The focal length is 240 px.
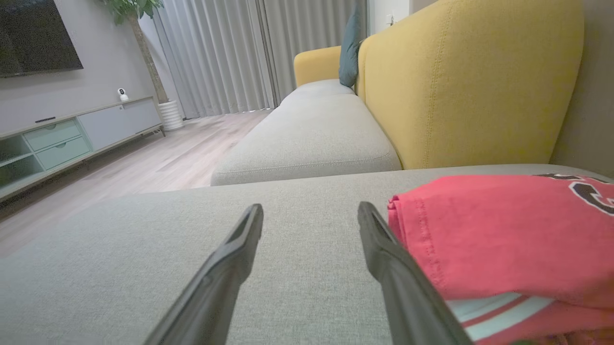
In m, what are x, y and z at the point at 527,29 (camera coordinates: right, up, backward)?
(0.400, 0.295, -0.404)

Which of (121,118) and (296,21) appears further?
(296,21)

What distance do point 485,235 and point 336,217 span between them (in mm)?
182

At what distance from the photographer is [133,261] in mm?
310

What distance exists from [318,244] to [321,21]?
3769 mm

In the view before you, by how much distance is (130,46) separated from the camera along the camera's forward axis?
2.923 meters

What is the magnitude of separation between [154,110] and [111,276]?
3.241 m

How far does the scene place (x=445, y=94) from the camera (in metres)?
0.478

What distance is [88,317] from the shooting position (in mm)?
243

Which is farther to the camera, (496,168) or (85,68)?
(85,68)

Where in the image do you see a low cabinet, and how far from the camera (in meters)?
(72, 139), 1.906 meters

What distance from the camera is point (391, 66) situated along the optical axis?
2.446 ft

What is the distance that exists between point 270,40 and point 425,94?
353.9cm

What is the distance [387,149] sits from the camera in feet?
2.165

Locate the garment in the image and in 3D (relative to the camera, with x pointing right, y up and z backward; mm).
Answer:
(504,239), at (133, -32, -156)

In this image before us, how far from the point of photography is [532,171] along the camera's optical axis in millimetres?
401

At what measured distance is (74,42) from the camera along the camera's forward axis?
223.8cm

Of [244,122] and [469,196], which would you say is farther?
[244,122]

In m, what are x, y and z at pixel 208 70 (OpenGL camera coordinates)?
(-1.521, 1.872, -3.599)
